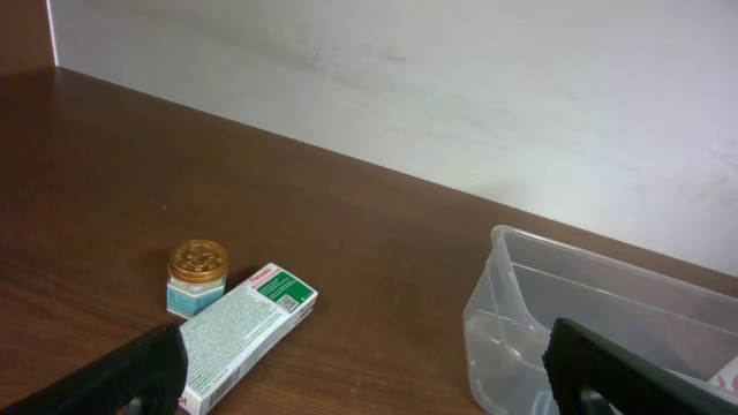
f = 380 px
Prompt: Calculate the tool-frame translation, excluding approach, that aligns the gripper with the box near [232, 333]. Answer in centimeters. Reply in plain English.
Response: Go 9.1 centimetres left and 11.2 centimetres down.

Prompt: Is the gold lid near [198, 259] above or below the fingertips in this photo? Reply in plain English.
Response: In the photo, the gold lid near [198, 259] is above the fingertips.

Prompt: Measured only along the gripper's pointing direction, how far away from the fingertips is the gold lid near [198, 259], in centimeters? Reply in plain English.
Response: Around 15.1 centimetres forward.

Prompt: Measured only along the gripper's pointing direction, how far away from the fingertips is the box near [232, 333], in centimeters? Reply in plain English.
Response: Around 11.5 centimetres forward.

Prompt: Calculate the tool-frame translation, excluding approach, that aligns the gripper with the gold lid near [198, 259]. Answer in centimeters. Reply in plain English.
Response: Move 12.2 centimetres left and 7.8 centimetres down.

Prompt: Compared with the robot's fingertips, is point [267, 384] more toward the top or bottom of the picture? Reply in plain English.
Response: Point [267, 384] is closer to the bottom edge than the robot's fingertips.

